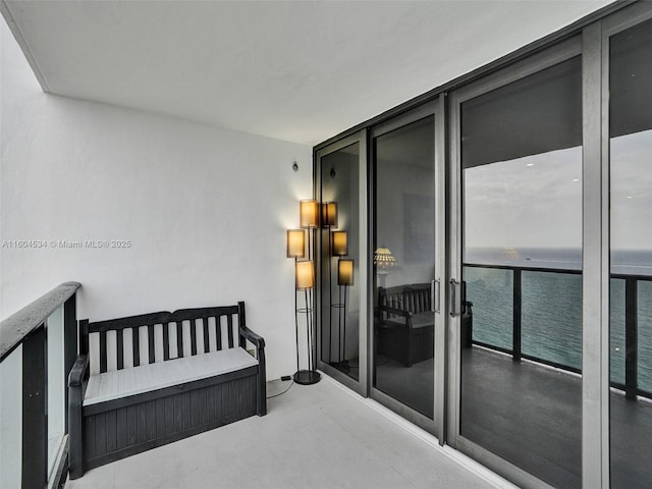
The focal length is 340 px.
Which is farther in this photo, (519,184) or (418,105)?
(418,105)

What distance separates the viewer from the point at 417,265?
2.68 m

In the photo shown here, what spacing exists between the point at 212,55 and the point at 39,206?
5.74ft

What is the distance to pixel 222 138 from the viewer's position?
10.9ft

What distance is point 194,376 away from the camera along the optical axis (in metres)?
2.59

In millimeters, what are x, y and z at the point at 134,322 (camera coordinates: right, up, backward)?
(-1602, -654, -2814)

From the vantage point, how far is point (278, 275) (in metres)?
3.67

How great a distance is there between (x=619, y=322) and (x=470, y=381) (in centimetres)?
99

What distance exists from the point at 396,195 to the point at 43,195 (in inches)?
109

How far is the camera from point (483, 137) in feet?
7.28

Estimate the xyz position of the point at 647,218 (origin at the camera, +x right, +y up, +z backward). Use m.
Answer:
(1.47, 0.12, -1.54)

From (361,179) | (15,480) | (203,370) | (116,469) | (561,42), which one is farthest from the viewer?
(361,179)

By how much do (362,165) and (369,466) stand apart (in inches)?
95.6

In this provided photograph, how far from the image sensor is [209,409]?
2.67 metres

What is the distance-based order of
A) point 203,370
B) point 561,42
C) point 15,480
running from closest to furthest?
point 15,480, point 561,42, point 203,370

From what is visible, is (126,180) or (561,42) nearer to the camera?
(561,42)

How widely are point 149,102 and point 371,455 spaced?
318cm

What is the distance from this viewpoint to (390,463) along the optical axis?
7.47 ft

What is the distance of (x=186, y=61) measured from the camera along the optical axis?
2100 millimetres

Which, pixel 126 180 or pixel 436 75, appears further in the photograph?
pixel 126 180

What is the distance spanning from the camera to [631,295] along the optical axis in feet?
5.22

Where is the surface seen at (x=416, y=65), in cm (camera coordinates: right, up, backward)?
(58, 115, -215)

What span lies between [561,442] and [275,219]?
115 inches
